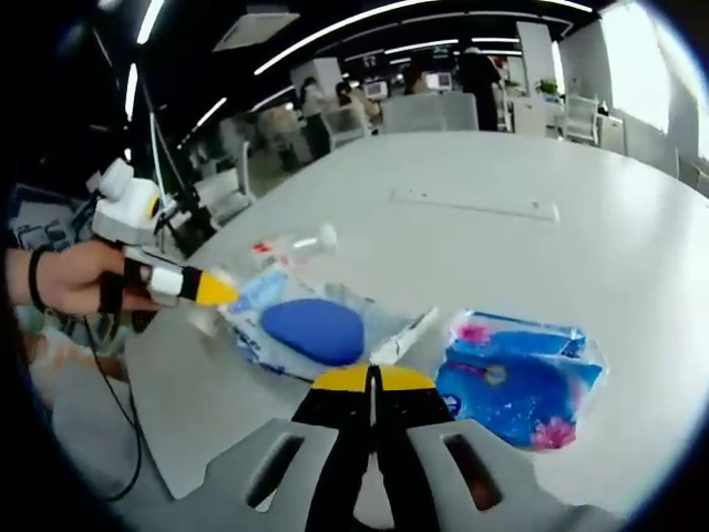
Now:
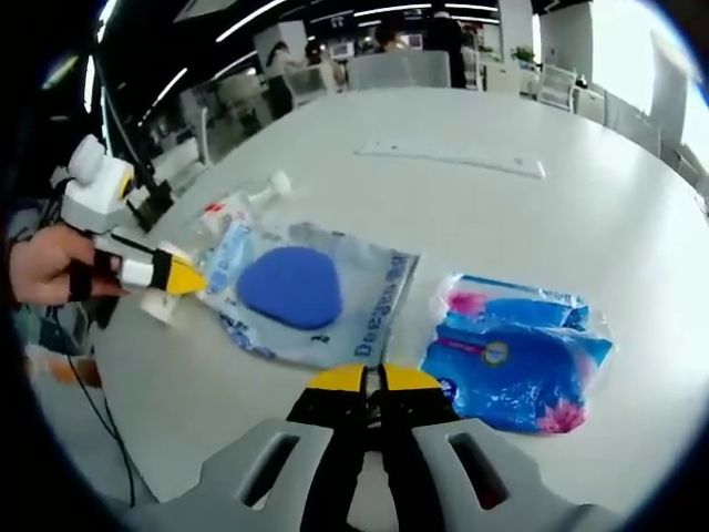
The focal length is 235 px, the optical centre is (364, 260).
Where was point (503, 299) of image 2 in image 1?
[508, 332]
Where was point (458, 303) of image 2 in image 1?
[467, 334]
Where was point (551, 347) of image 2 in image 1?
[544, 370]
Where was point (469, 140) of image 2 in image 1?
[491, 186]
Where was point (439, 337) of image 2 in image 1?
[447, 360]
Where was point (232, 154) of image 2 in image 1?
[273, 192]
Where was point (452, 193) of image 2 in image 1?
[472, 239]
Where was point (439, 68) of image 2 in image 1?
[467, 110]
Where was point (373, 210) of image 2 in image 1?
[403, 254]
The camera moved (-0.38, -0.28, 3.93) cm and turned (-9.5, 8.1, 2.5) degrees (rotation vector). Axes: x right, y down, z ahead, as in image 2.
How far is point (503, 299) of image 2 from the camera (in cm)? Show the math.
Match in image 1: (508, 332)
Lens distortion: too large to triangulate
Depth by eye ~ 15.3 cm
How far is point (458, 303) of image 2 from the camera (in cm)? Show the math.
Match in image 1: (467, 334)
Lens distortion: too large to triangulate
Depth by eye ~ 15.8 cm
